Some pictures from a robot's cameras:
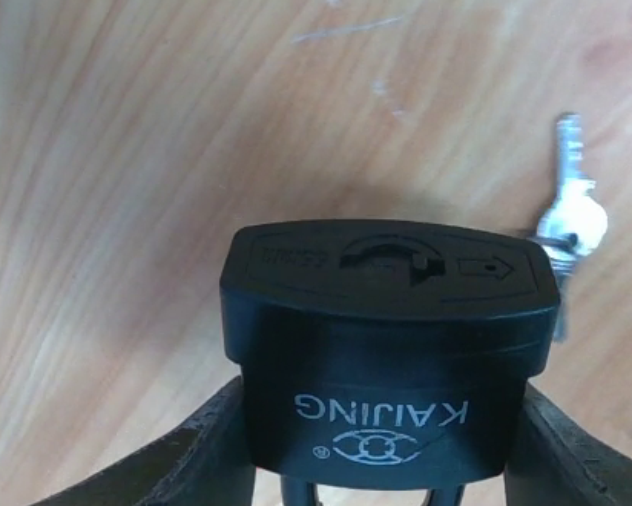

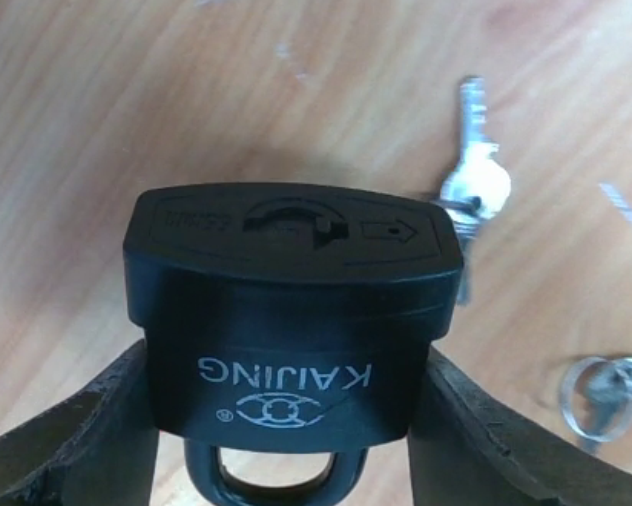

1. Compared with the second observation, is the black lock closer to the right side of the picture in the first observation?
yes
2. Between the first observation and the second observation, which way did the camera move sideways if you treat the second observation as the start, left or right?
left
